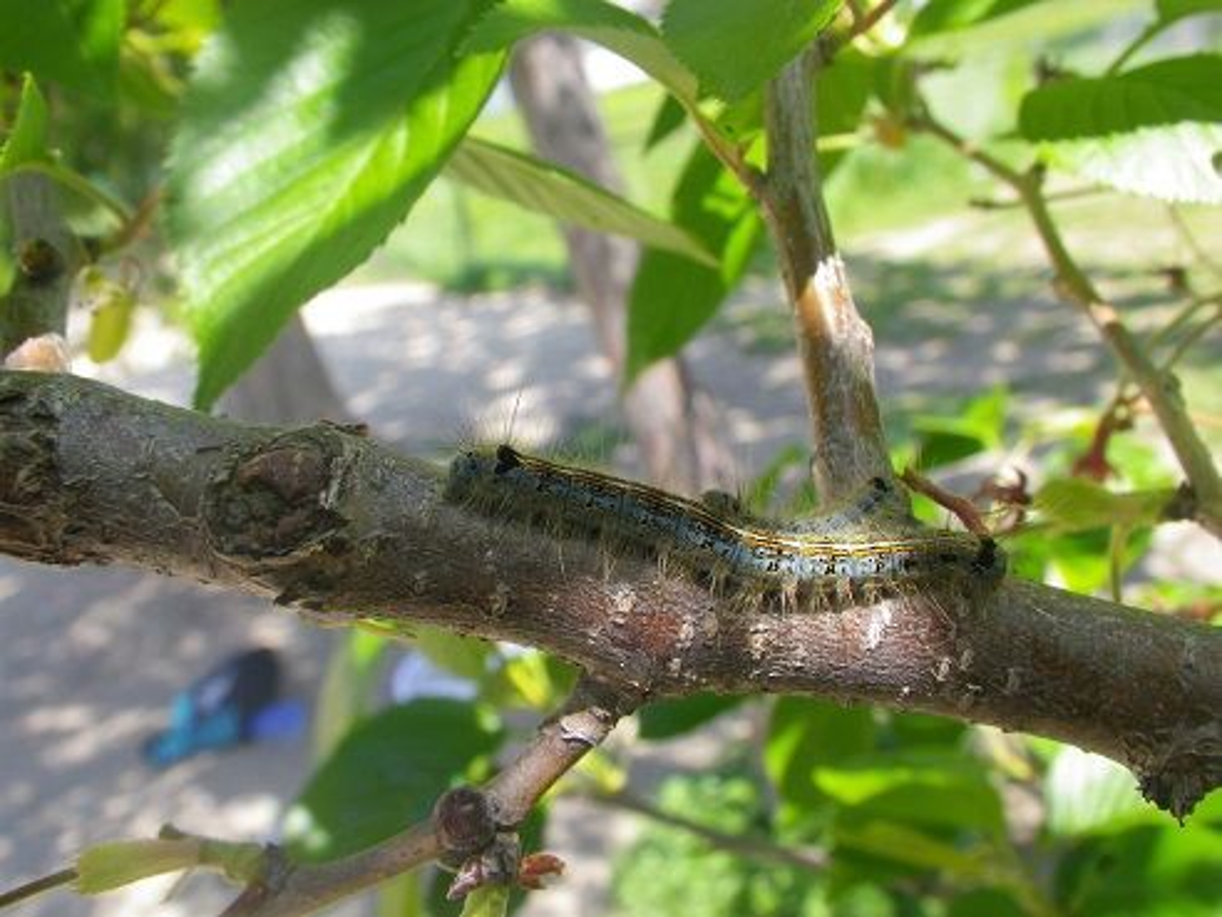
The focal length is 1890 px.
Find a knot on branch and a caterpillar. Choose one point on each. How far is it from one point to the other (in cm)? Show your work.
Knot on branch: at (284, 510), depth ≈ 14.5 cm
Caterpillar: at (724, 530), depth ≈ 18.7 cm
Gap in the image plane ≈ 3.6 cm
Depth gap = 18.7 - 14.5 = 4.2 cm
Straight-line distance = sqrt(gap in the image plane^2 + depth gap^2) = sqrt(3.6^2 + 4.2^2) = 5.5 cm
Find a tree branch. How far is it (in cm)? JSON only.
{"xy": [818, 294], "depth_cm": 17.4}
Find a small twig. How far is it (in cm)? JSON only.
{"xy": [453, 818], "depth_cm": 15.1}
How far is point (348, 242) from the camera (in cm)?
16.8
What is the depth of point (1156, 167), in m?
0.205
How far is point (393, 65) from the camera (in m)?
0.173
